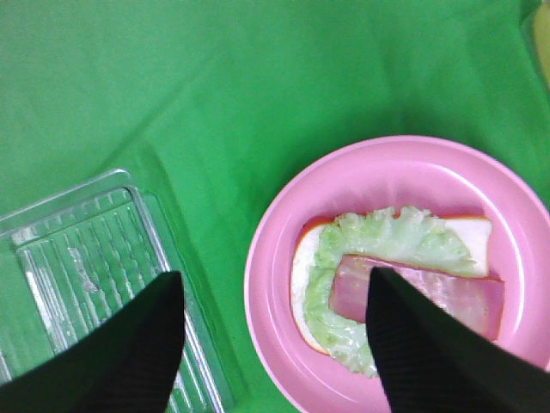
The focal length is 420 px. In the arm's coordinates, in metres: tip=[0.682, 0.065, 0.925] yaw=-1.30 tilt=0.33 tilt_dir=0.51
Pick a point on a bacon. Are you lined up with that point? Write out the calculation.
Bacon: at (474, 300)
Where the gripper would land: (288, 222)
Gap right in the picture ≈ 0.121 m
Gap up in the picture ≈ -0.044 m
Picture right, in the arm's axes = (cos(yaw), sin(yaw)) = (cos(-1.30), sin(-1.30)) = (0.267, -0.964)
Picture up, in the arm's axes = (-sin(yaw), cos(yaw)) = (0.964, 0.267)
Move = gap right × picture right + gap up × picture up = 0.121 × (0.267, -0.964) + (-0.044) × (0.964, 0.267) = (-0.010, -0.128) m
Goal = tip + move = (0.682, 0.065) + (-0.010, -0.128) = (0.672, -0.063) m
Distance to move = √((-0.010)² + (-0.128)²) = 0.128 m
Lined up (within 0.02 m)? 0.128 ≥ 0.02, so no
